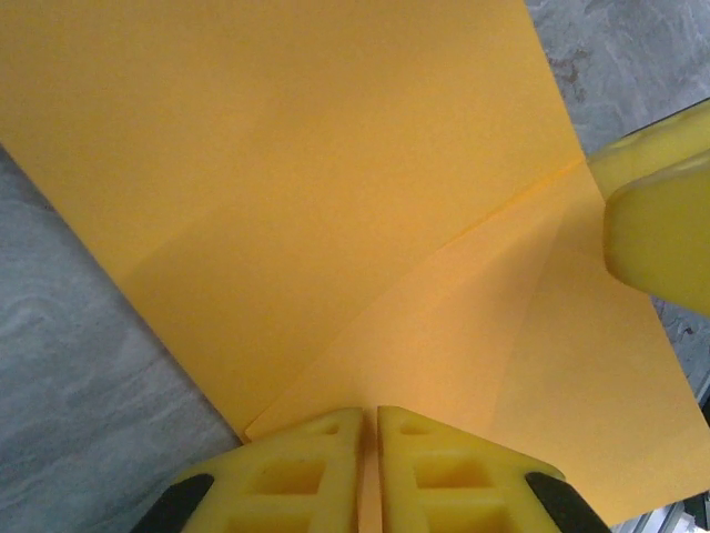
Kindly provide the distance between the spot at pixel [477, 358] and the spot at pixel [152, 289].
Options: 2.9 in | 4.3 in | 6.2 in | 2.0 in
2.9 in
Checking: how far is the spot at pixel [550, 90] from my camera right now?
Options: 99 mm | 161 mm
99 mm
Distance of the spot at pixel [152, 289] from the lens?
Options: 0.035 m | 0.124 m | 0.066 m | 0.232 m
0.066 m
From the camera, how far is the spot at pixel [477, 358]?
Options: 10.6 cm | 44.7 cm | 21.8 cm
10.6 cm
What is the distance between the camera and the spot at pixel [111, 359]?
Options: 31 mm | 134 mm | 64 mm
64 mm
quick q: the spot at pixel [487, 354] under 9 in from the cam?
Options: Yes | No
Yes
